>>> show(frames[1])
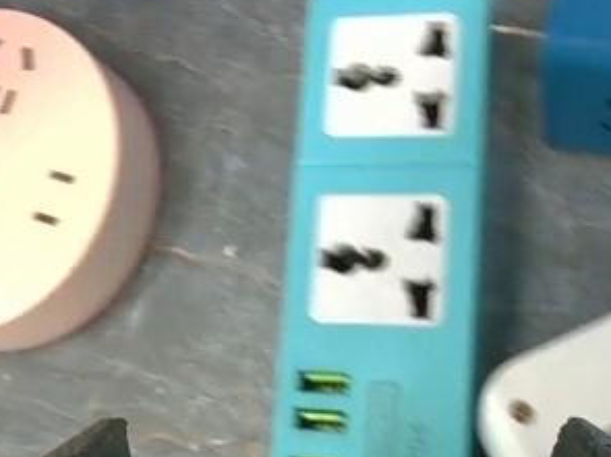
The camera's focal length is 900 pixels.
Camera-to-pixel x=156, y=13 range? 300 mm.
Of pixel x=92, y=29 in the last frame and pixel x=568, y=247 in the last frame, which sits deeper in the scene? Pixel x=92, y=29 in the last frame.
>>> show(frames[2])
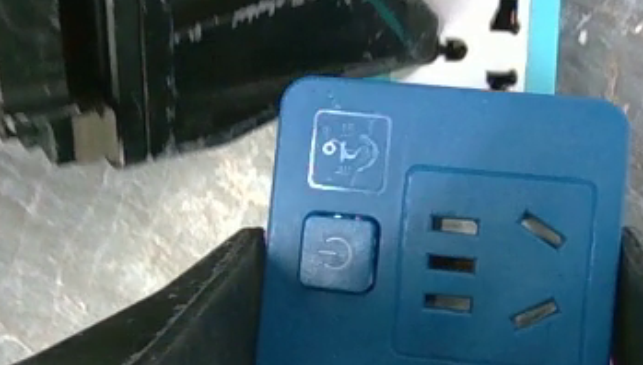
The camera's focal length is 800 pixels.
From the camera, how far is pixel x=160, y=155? 146 mm.
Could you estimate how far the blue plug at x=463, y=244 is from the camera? 126 mm.
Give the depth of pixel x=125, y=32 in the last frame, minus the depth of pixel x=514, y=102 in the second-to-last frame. -128 mm.
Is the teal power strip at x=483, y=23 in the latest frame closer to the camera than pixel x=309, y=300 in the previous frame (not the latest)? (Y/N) Y.
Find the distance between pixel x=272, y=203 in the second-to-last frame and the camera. 271 mm.
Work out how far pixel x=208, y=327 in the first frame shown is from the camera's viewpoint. 266 mm.
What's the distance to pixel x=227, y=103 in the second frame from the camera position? 163 mm.
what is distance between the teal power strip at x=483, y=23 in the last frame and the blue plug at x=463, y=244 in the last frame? 85 mm.
